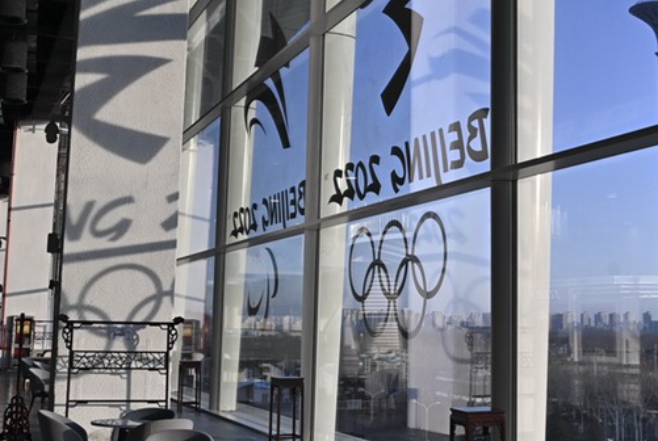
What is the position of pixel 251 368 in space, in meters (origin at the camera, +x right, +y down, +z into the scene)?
(-1.04, 1.98, 12.86)

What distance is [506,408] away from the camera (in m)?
6.54

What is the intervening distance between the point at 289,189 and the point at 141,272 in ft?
7.04

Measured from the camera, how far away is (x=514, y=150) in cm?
655

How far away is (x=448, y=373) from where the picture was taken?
25.1 feet

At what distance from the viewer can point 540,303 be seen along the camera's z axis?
6.45 metres

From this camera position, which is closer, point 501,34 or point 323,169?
point 501,34

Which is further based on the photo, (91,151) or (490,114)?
(91,151)

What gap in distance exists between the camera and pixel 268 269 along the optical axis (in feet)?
39.9

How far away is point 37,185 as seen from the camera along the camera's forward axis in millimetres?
25376

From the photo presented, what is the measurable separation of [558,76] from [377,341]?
3549 millimetres

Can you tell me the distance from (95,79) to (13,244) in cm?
1577

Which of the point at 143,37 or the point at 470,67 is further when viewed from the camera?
the point at 143,37

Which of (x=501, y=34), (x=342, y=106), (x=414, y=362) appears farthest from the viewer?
(x=342, y=106)

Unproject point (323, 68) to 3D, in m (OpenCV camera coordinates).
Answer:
(-0.05, -1.64, 10.18)

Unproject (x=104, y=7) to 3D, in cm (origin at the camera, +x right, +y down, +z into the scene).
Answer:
(-249, -237, 1054)

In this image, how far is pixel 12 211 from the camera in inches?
980

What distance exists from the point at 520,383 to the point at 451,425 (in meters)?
0.56

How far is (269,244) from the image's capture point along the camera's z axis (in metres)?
12.1

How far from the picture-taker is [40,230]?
25.6 metres

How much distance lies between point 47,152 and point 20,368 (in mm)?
13009

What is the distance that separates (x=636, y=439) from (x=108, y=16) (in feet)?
24.4

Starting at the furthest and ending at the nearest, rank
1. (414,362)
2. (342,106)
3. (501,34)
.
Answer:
(342,106)
(414,362)
(501,34)
